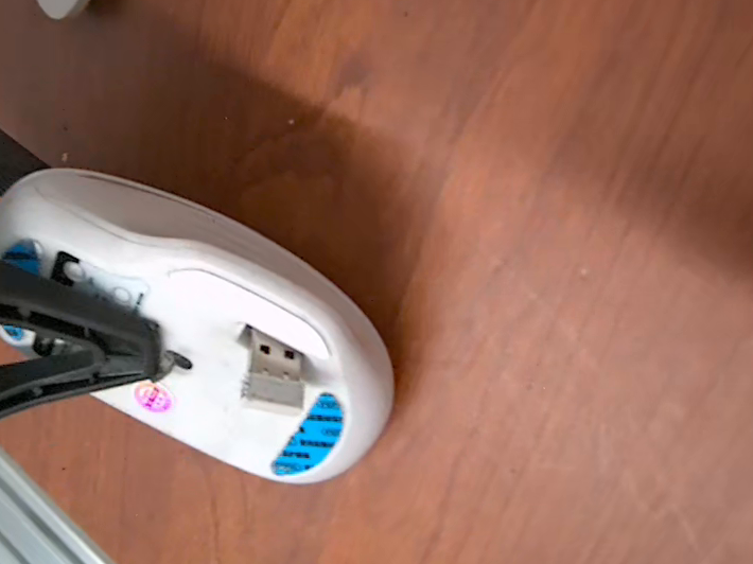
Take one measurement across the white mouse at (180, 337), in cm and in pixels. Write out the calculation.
True size ≈ 5.7 cm
Edge pixels: (139, 421), (238, 222)
Size in pixels = √((238 − 139)² + (421 − 222)²) = 222 px
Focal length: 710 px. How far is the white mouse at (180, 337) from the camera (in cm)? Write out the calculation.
Depth = focal length × true size / size in pixels = 710 × 5.7 / 222 = 18.2 cm
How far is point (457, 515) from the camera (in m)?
0.187
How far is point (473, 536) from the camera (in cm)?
18.5
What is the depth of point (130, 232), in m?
0.162
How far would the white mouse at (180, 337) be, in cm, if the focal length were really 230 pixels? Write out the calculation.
Depth = focal length × true size / size in pixels = 230 × 5.7 / 222 = 5.9 cm
